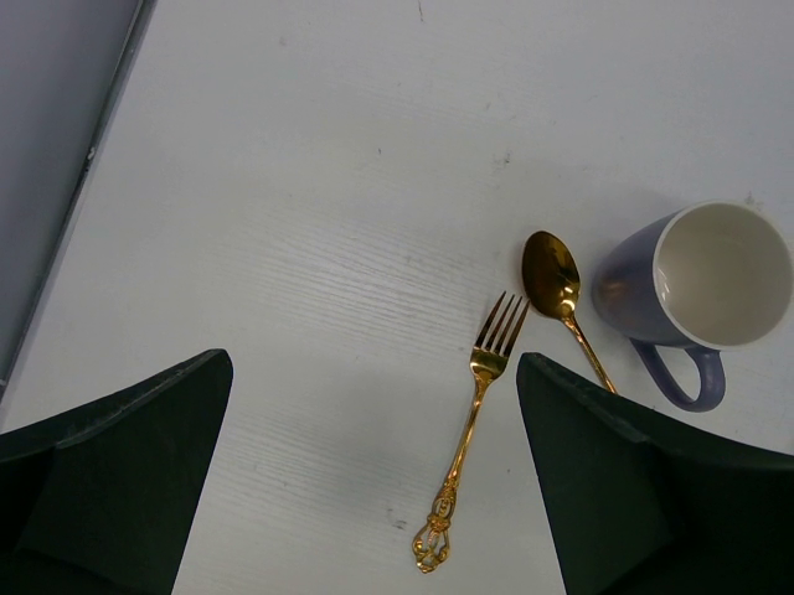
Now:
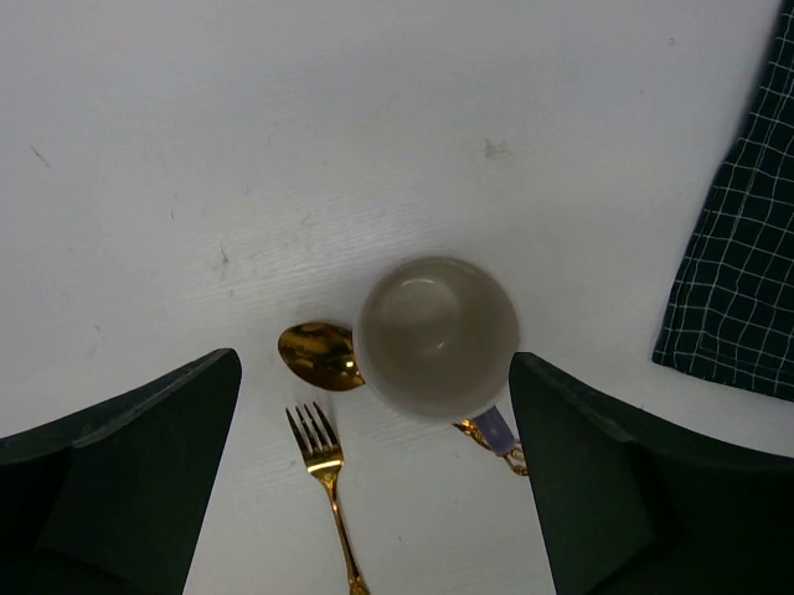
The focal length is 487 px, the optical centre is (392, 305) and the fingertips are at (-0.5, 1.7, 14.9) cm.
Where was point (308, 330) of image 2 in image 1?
[558, 242]
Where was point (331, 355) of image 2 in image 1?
[564, 272]
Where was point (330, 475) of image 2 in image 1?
[486, 378]
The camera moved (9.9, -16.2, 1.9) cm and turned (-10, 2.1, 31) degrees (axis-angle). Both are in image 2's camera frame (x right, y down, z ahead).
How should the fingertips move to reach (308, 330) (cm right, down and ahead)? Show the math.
In image 1: (558, 242)
Lens distortion: small
With the camera's turn undone = (558, 242) rotated by (10, -2.1, -31) degrees = (466, 81)
Parallax in y = 81 − 330 = -249 px
Pixels from centre = 81 − 305 = -224 px
Depth = (focal length × move down − pixels from centre × move ahead) / parallax = (487 × (-16.2) − (-224) × 1.9) / (-249) = (-7889.4 − (-425.6)) / (-249) = -7463.8 / (-249) = 30.0 cm
Right of the camera = (x − centre x) × depth / focal length = (308 − 392) × 30.0 / 487 = -5.2 cm
Down from the camera = (y − centre y) × depth / focal length = (330 − 305) × 30.0 / 487 = 1.5 cm
From the fingertips = (right, down, depth) − fingertips = (-5.2, 1.5, 30.0) − (-0.5, 1.7, 14.9) = (-4.7, -0.2, 15.1) cm
Between the fingers? no
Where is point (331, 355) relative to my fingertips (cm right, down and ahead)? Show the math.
In image 1: (564, 272)
Lens distortion: small
With the camera's turn undone = (564, 272) rotated by (10, -2.1, -31) degrees = (486, 107)
Parallax in y = 107 − 355 = -248 px
Pixels from centre = 107 − 305 = -198 px
Depth = (focal length × move down − pixels from centre × move ahead) / parallax = (487 × (-16.2) − (-198) × 1.9) / (-248) = (-7889.4 − (-376.2)) / (-248) = -7513.2 / (-248) = 30.3 cm
Right of the camera = (x − centre x) × depth / focal length = (331 − 392) × 30.3 / 487 = -3.8 cm
Down from the camera = (y − centre y) × depth / focal length = (355 − 305) × 30.3 / 487 = 3.1 cm
From the fingertips = (right, down, depth) − fingertips = (-3.8, 3.1, 30.3) − (-0.5, 1.7, 14.9) = (-3.3, 1.4, 15.4) cm
Between the fingers? no
